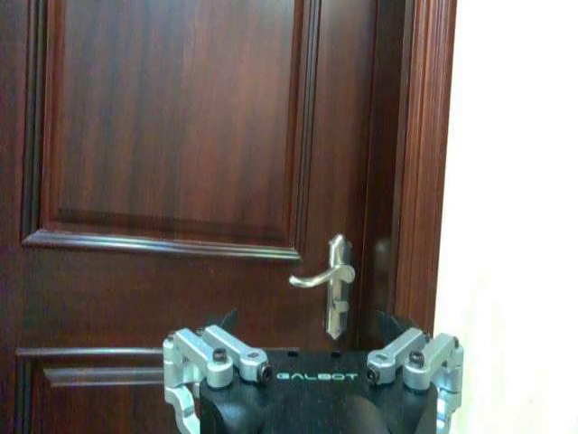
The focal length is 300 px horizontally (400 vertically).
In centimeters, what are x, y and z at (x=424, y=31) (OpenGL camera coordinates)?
(20.8, 22.5, -46.2)

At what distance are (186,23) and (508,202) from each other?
1.981ft

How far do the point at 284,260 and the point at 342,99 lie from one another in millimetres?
250

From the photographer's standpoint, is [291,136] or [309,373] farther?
[291,136]

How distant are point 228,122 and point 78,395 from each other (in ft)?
1.361

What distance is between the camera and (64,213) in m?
0.456

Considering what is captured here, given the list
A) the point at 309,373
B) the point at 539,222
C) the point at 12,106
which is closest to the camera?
the point at 309,373

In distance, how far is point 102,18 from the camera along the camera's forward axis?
460 millimetres

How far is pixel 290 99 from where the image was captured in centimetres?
52.9

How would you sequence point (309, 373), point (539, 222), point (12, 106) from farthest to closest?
point (539, 222)
point (12, 106)
point (309, 373)

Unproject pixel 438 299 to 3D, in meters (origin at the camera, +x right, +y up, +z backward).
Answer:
(0.243, -0.100, -0.490)

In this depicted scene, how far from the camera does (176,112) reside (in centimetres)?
48.8

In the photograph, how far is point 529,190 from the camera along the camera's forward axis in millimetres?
526

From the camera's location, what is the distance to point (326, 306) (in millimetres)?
545

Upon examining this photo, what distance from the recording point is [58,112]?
0.450m

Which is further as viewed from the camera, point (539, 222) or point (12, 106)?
point (539, 222)

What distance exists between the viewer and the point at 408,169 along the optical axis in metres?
0.463

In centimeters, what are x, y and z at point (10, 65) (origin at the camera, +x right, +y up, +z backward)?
(-42.2, 17.3, -43.5)

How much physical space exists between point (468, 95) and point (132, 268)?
0.605 m

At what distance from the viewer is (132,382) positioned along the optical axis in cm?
48.4

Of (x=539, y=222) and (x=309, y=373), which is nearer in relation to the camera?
(x=309, y=373)

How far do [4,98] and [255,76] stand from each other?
14.80 inches

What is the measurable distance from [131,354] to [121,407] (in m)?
0.068
